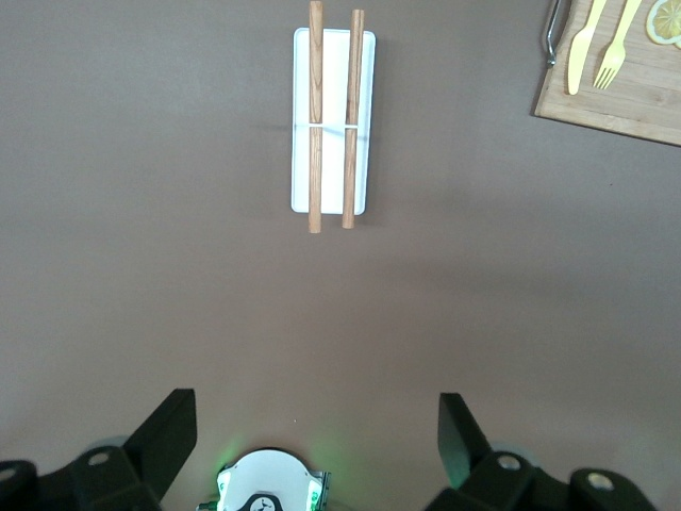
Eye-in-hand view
Comparing the spot at pixel (66, 290) with the spot at pixel (661, 443), the object at greater depth is the spot at pixel (661, 443).
A string stretched from the spot at pixel (202, 73) to the spot at pixel (66, 290) would measure 39.3 cm.
Of the spot at pixel (201, 386) and the spot at pixel (202, 73), the lower depth value goes to the spot at pixel (202, 73).
Measured from the camera, the spot at pixel (541, 258) is 63.3 cm away.
A string stretched from the spot at pixel (190, 47) to the spot at pixel (661, 443) would measure 101.0 cm.
